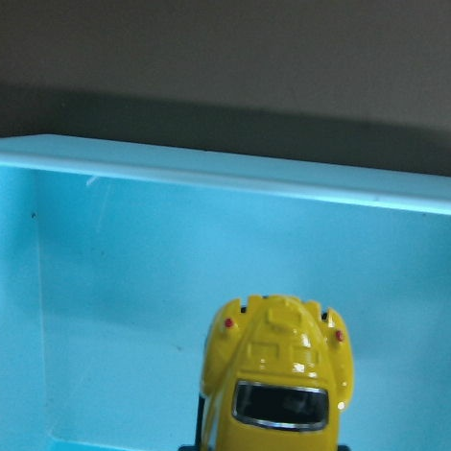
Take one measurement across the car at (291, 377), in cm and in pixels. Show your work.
True span ≈ 4.6 cm
Edge pixels: (201, 377), (353, 377)
Span in pixels = 353 - 201 = 152 px
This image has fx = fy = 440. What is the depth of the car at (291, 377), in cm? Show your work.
Depth = focal length * true span / span in pixels = 440 * 4.6 / 152 = 13.3 cm
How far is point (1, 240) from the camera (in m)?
0.23
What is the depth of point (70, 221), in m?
0.26
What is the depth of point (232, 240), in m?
0.25
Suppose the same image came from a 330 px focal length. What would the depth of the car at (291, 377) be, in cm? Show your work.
Depth = focal length * true span / span in pixels = 330 * 4.6 / 152 = 10.0 cm
